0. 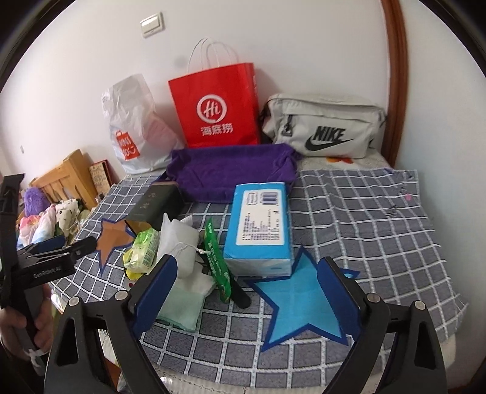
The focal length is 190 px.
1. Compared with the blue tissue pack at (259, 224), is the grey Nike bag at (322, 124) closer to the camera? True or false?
false
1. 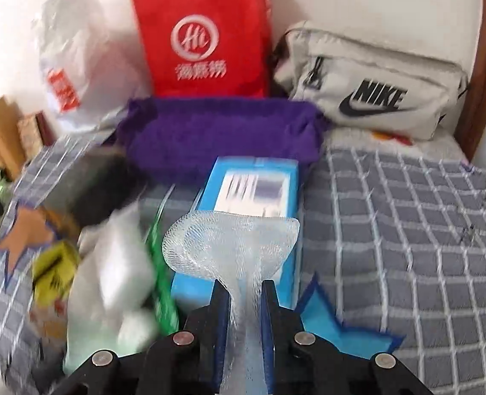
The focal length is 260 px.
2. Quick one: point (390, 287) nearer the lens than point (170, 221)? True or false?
true
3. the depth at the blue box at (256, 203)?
Roughly 9.1 inches from the viewpoint.
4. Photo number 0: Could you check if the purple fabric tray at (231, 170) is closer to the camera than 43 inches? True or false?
true
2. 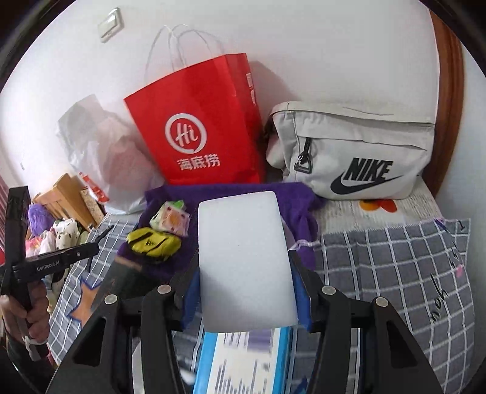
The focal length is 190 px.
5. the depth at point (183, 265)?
Somewhere near 11.5 inches.
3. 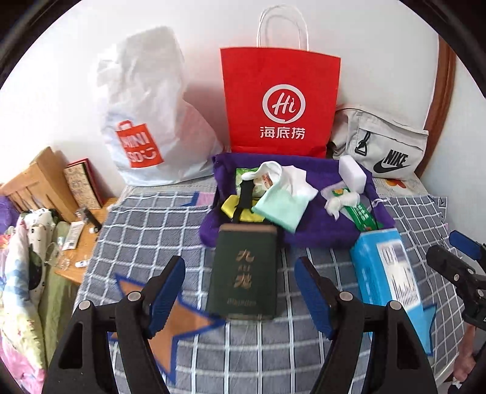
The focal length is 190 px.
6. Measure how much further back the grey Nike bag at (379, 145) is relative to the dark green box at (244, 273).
Something like 5.1 inches.
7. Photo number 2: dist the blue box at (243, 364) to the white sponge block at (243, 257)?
Close to 5.1 inches.
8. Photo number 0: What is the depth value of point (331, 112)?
About 16.4 inches from the camera.
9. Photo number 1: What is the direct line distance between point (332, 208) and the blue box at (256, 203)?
4.4 inches
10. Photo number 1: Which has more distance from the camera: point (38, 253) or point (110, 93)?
point (110, 93)
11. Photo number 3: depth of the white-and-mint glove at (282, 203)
Somewhere near 10.5 inches.
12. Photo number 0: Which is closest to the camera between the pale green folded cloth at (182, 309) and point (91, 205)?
The pale green folded cloth at (182, 309) sits closer.
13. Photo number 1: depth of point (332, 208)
Looks like 11.6 inches.
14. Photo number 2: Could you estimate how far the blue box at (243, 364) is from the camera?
5.2 inches, roughly.
